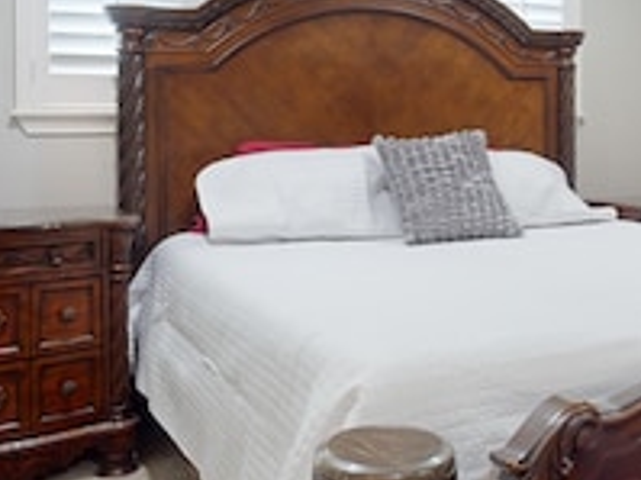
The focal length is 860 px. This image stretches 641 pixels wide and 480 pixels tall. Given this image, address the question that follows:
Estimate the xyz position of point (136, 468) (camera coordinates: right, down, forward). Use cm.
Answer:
(-60, 76, 312)

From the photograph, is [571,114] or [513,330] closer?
[513,330]

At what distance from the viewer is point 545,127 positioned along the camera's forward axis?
398 centimetres

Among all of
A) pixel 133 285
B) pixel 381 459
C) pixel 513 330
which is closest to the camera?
pixel 381 459

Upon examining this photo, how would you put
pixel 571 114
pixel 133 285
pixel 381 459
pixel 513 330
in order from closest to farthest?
pixel 381 459 → pixel 513 330 → pixel 133 285 → pixel 571 114

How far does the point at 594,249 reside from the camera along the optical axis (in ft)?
8.62

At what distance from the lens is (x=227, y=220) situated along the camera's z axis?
9.65 ft

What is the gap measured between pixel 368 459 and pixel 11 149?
2678 mm

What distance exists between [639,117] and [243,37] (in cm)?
233

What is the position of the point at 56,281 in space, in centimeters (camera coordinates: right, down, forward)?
(-84, 12, 293)

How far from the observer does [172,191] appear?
132 inches

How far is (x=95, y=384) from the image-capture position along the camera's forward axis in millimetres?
3036

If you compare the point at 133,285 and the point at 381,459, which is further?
the point at 133,285

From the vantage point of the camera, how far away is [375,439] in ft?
3.99

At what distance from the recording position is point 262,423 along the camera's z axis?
1837 millimetres

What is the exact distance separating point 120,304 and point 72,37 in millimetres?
1137

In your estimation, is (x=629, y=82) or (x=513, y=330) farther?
(x=629, y=82)

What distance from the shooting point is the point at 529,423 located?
4.41 ft

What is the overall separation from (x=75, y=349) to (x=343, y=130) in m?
1.35

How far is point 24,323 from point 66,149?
862 millimetres

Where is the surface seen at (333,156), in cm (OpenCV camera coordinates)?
(6, -32, 315)

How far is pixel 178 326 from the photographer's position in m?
2.66

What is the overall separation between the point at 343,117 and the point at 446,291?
1721 mm
